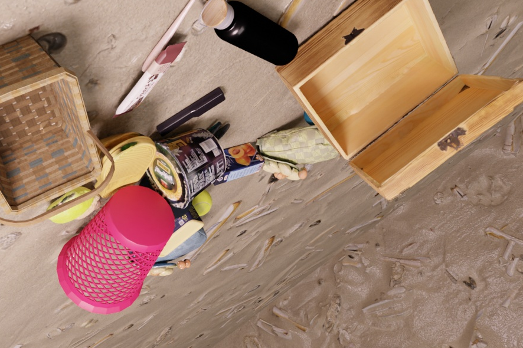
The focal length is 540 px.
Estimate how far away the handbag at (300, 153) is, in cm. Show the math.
Edge pixels: (259, 152), (338, 152)
True size ≈ 18.0 cm
Size in the image = 338 - 259 = 79 px
Depth = focal length × true size / size in the image = 540 × 18.0 / 79 = 123.0 cm
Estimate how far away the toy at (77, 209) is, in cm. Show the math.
Edge pixels: (49, 219), (99, 197)
True size ≈ 10.1 cm
Size in the image = √((99 - 49)² + (219 - 197)²) = 55 px
Depth = focal length × true size / size in the image = 540 × 10.1 / 55 = 99.2 cm
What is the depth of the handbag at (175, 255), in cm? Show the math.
Edge pixels: (148, 275), (207, 235)
True size ≈ 17.3 cm
Size in the image = √((207 - 148)² + (275 - 235)²) = 71 px
Depth = focal length × true size / size in the image = 540 × 17.3 / 71 = 131.6 cm
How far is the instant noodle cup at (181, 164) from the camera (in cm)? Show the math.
Edge pixels: (154, 189), (215, 136)
True size ≈ 15.1 cm
Size in the image = √((215 - 154)² + (189 - 136)²) = 81 px
Depth = focal length × true size / size in the image = 540 × 15.1 / 81 = 100.7 cm
